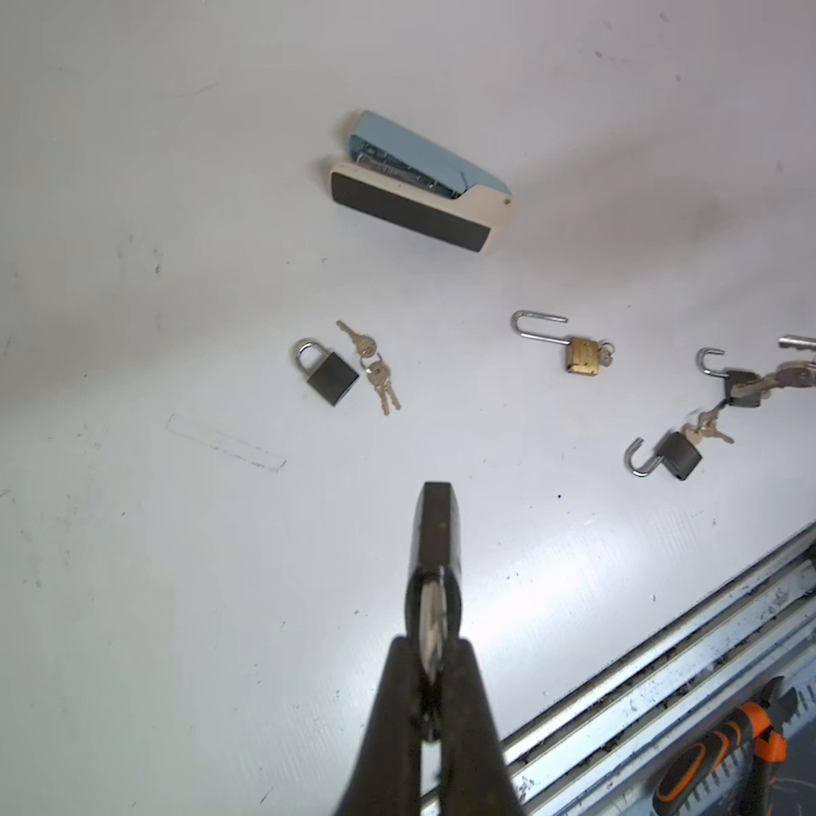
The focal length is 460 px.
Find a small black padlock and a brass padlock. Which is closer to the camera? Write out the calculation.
Small black padlock: pixel (333, 375), depth ≈ 36.1 cm
Brass padlock: pixel (587, 352), depth ≈ 40.5 cm
Depths: 36.1 < 40.5
Answer: small black padlock
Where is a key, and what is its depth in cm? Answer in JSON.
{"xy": [364, 344], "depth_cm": 37.7}
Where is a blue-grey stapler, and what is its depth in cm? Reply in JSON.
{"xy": [401, 179], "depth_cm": 37.0}
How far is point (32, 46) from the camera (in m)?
0.364
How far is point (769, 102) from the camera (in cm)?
50.0
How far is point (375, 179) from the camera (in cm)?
35.8
